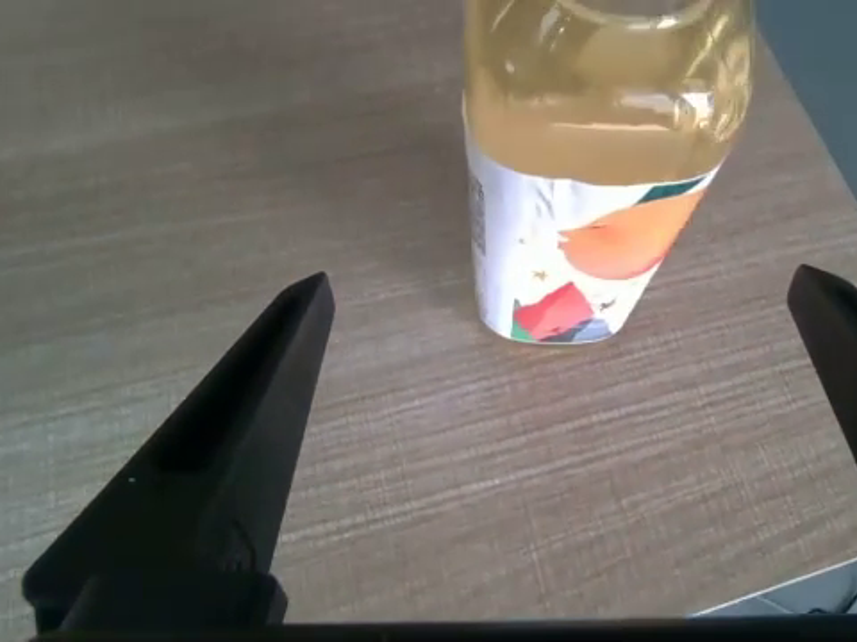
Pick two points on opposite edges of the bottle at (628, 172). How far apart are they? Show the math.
True span ≈ 5.7 cm
Edges: (470, 172), (715, 172)
Apparent span = 715 − 470 = 245 px
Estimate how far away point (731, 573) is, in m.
0.22
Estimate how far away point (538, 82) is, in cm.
11.9
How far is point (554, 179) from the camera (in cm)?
13.0
